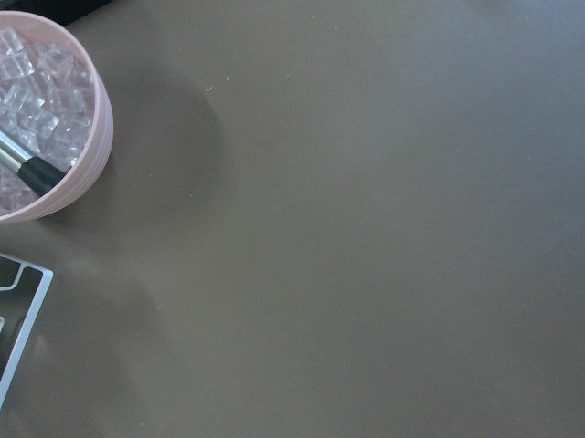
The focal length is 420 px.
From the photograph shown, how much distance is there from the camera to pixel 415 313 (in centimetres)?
41.0

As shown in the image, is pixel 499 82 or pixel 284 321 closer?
pixel 284 321

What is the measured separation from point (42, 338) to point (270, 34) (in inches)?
15.78

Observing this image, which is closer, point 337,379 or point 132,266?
point 337,379

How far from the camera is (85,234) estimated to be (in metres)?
0.443

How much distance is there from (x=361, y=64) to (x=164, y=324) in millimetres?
341

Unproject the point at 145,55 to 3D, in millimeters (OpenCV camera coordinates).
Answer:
(-165, -186, 476)

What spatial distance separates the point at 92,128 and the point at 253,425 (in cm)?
30.7

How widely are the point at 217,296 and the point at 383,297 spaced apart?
164 mm

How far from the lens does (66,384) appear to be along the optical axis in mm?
417

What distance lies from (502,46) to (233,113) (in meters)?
0.297

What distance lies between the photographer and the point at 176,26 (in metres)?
0.480

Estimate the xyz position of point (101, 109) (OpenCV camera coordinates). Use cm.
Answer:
(-16.9, -9.9, 37.5)

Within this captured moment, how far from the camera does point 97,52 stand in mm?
481

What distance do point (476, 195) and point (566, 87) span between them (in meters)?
0.153

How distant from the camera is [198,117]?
1.505ft

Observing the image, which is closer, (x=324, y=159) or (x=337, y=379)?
(x=337, y=379)

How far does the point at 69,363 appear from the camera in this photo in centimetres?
42.1

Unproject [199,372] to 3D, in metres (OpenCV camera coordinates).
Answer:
(-0.090, 0.148, 0.412)

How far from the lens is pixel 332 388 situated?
1.319ft

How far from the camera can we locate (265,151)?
1.467 ft
